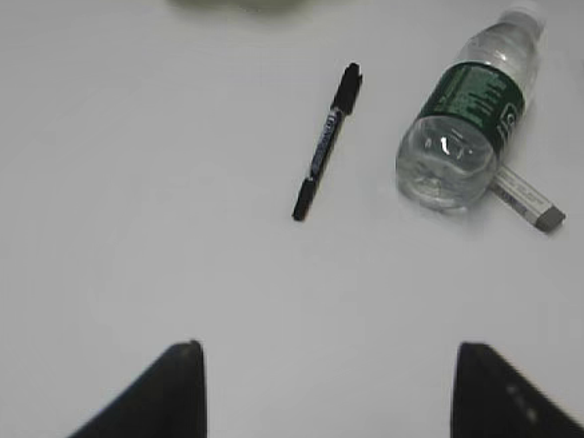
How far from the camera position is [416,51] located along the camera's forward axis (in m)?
0.50

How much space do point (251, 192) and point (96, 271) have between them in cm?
10.7

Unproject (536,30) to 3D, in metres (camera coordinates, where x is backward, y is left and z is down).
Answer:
(-0.464, -0.174, -0.135)

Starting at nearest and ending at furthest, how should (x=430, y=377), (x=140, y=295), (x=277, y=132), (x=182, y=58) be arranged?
(x=430, y=377) < (x=140, y=295) < (x=277, y=132) < (x=182, y=58)

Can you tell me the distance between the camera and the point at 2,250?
40.7cm

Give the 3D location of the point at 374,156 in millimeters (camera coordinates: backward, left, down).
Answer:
(-446, -57, -42)

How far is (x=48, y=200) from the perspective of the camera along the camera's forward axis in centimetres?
42.7

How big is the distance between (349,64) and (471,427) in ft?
1.34

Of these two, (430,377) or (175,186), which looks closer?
(430,377)

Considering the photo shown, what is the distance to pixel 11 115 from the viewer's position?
469 mm

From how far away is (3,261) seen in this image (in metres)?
0.40

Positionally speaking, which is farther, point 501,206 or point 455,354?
point 501,206

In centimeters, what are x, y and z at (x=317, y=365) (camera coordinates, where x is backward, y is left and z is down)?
(-36.4, -1.4, 8.1)

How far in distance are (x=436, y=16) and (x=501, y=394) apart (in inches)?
18.82

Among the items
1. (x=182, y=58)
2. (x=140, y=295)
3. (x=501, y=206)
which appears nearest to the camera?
(x=140, y=295)

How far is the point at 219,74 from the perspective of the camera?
0.49 meters

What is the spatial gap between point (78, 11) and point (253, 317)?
0.31 metres

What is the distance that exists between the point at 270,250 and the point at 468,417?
0.30m

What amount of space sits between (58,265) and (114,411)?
1.079 ft

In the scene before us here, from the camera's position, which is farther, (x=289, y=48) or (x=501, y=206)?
(x=289, y=48)

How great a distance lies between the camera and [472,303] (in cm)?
38.4

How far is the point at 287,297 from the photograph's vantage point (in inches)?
15.25

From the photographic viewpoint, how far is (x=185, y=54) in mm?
503
